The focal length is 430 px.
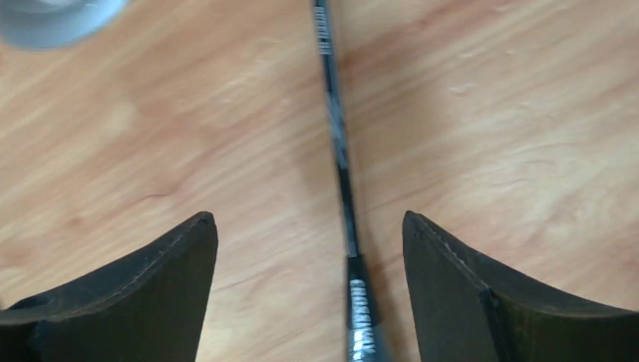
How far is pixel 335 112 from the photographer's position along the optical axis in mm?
194

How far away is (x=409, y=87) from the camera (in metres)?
0.189

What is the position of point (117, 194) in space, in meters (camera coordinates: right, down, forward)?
(-0.108, 0.007, 0.226)

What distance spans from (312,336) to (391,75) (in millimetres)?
134

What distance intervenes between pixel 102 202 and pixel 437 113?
0.587 ft

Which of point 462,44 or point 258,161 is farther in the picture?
point 258,161

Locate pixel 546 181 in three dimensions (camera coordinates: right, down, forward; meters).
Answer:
(0.098, 0.000, 0.185)

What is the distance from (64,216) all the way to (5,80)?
8.1 cm

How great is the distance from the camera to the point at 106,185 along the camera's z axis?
0.742 ft

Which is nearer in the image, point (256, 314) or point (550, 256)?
point (550, 256)

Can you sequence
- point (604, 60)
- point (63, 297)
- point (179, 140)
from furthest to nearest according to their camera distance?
1. point (179, 140)
2. point (604, 60)
3. point (63, 297)

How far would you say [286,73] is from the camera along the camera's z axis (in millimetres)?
197

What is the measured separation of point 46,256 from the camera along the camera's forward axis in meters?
0.242

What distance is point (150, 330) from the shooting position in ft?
0.291

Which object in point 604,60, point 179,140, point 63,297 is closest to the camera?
point 63,297

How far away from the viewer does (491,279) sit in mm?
87

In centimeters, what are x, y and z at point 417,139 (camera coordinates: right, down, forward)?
(4.4, -1.9, 19.2)

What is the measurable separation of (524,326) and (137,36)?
0.689ft

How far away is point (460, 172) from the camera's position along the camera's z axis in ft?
0.627

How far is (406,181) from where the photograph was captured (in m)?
0.196

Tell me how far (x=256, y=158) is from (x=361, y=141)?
0.169 feet

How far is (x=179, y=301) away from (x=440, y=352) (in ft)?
0.214

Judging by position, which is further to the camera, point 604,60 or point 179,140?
point 179,140
